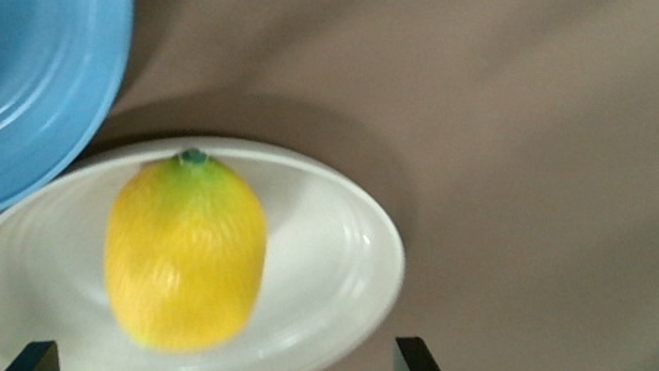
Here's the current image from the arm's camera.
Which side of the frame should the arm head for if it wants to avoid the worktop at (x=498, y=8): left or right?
left
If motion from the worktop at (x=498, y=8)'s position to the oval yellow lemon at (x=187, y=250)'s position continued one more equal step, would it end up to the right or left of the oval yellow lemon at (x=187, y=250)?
left
